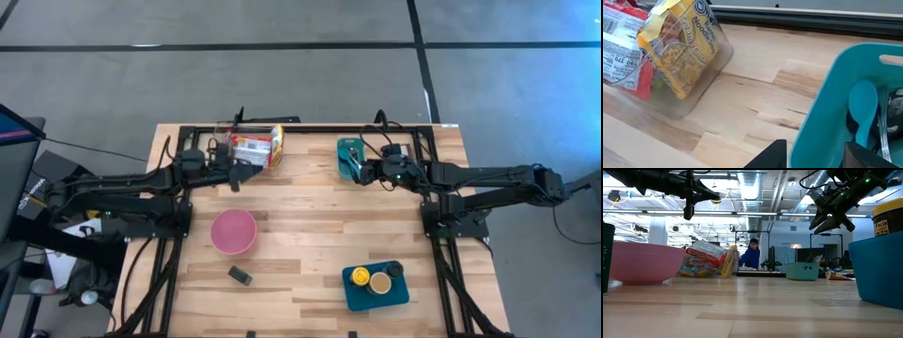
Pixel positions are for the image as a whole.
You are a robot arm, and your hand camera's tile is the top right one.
How much up-down offset separates the yellow noodle packet at (683, 32) from the TCP's approach line in the tool frame? Measure in cm. Round it. Up: 2cm
Forward distance along the gripper's pointing direction, fingertips to the yellow noodle packet at (683, 32)? Measure in cm. Round it. 26cm
Relative to the TCP, is the teal spoon at (864, 112) off to the right? (yes/no) Yes
Work out where to send the fingers, relative to themselves, to reach the food packets at (606, 40). Measure in cm. Round it. Left: 25cm, up: 1cm, forward: 27cm
